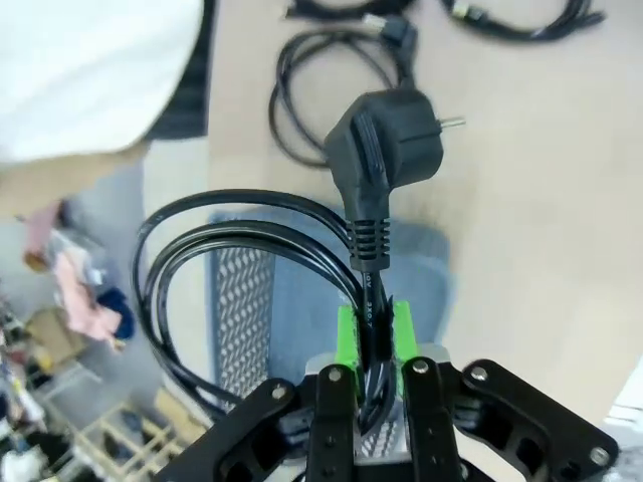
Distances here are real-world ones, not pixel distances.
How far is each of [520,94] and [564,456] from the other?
0.33 metres

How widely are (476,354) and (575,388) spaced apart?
145 mm

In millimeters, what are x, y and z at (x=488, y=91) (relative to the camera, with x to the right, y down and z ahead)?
(160, -149, 305)

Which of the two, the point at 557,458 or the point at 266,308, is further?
the point at 266,308

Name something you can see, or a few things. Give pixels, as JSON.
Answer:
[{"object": "cable", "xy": [388, 150]}]

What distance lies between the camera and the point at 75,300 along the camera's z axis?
6.418 feet

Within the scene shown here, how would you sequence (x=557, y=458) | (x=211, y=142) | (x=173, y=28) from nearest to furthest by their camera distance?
(x=557, y=458)
(x=173, y=28)
(x=211, y=142)

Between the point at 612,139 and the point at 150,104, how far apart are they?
21.09 inches

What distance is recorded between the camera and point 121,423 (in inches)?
100.30

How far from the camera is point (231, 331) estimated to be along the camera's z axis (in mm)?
400

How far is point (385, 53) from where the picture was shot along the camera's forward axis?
33.1cm

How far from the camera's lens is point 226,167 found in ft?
1.46

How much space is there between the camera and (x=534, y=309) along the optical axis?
13.69 inches

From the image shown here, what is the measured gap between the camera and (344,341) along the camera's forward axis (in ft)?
0.42

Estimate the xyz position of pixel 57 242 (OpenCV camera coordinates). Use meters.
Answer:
(-1.847, -0.028, 2.072)

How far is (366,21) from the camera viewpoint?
32.6 cm

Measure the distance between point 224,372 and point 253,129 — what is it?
0.959 ft

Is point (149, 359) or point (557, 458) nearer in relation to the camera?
point (557, 458)
